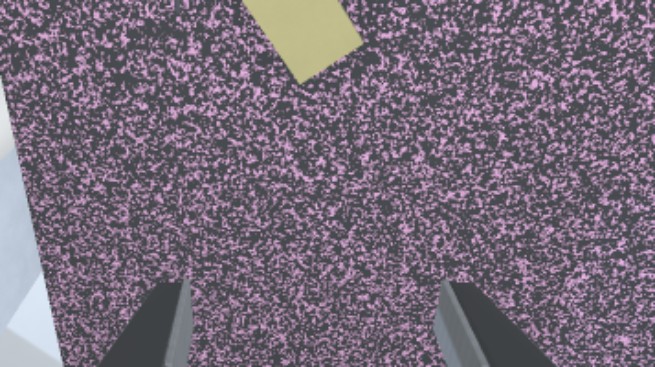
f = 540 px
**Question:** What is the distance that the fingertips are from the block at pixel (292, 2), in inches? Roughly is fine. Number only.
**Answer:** 11

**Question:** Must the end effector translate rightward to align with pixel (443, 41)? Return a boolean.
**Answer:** True

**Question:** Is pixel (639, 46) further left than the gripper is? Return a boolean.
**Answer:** False

